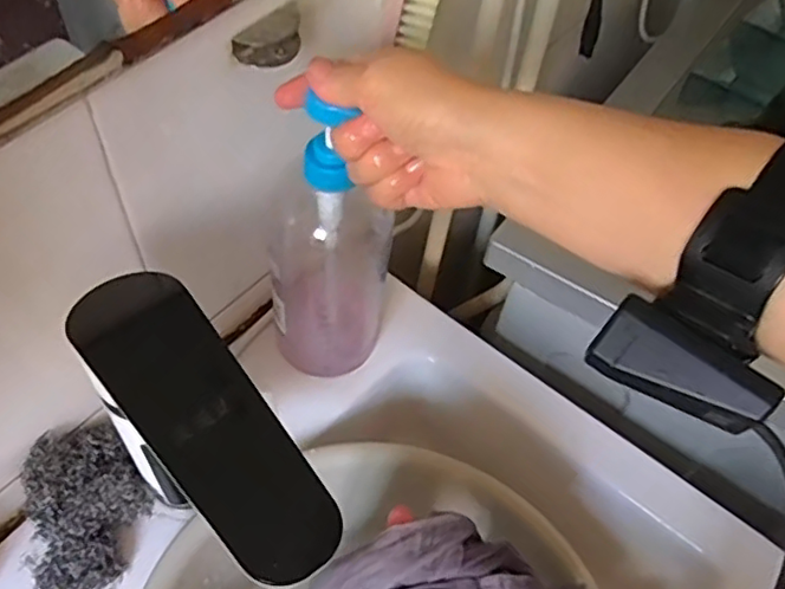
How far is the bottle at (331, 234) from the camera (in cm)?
48.8
